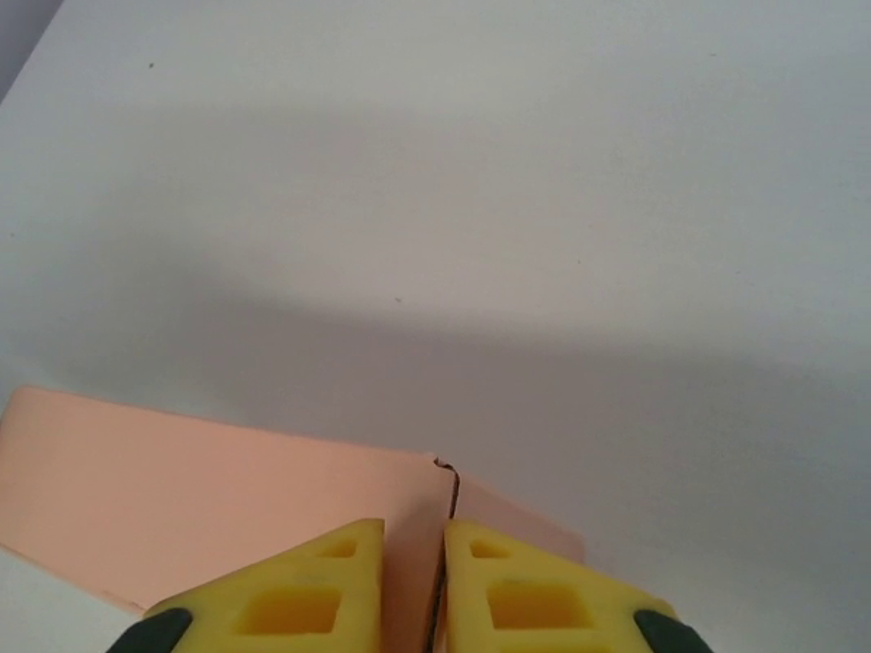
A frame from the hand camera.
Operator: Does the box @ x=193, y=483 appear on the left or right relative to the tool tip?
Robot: left
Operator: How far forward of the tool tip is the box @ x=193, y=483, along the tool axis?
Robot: ~1.1 inches
